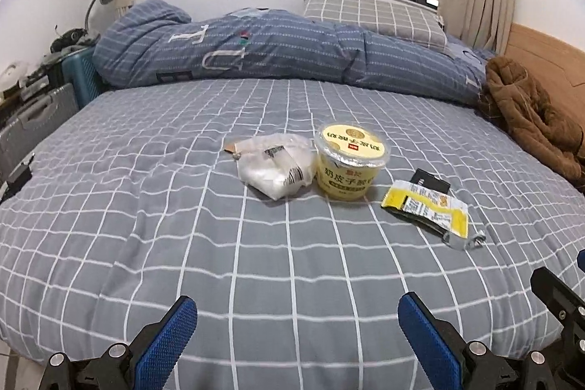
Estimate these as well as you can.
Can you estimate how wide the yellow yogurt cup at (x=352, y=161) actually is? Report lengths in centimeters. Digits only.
8
